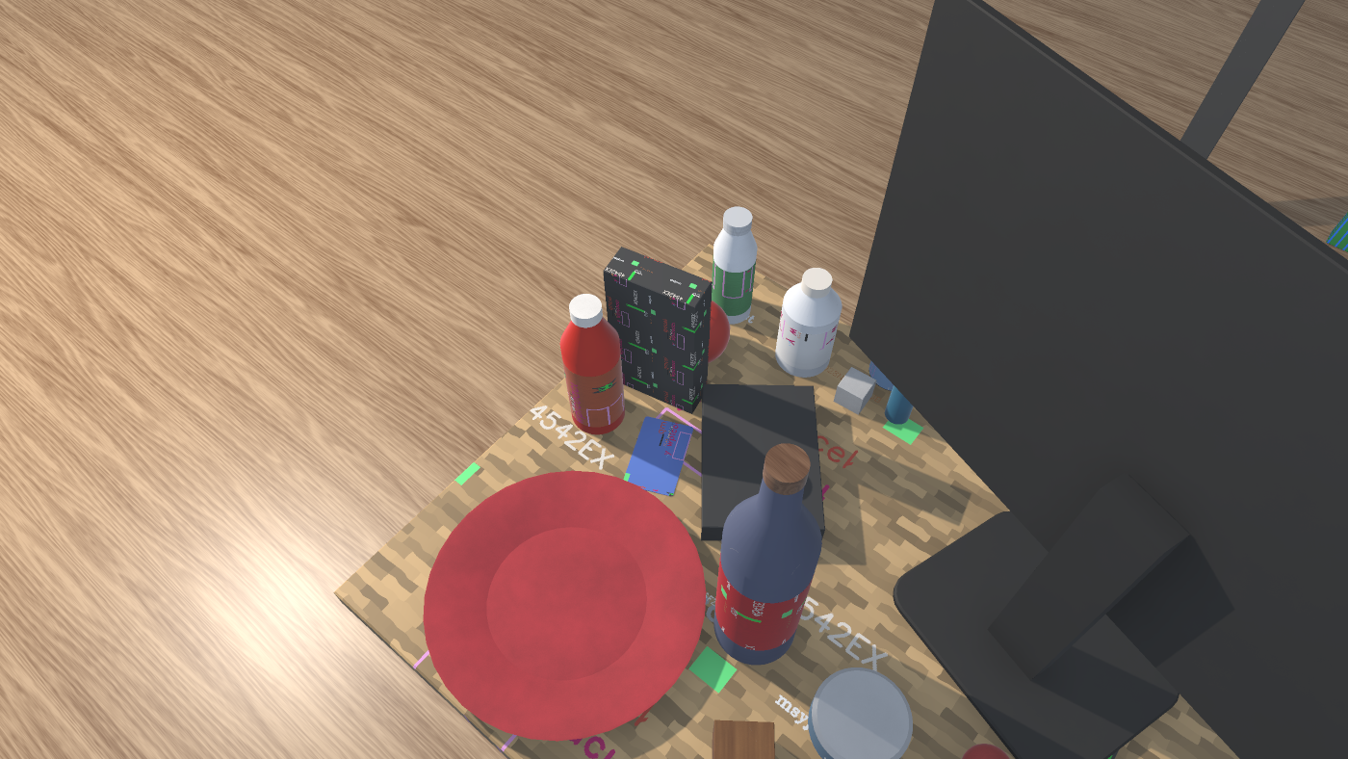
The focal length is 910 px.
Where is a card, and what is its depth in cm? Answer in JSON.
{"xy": [659, 456], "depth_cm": 95.4}
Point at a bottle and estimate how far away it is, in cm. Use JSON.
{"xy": [767, 562], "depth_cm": 66.7}
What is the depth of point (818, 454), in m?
0.92
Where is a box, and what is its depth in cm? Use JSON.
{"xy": [746, 443], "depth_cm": 92.8}
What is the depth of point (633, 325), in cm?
90.8
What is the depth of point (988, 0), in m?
2.61
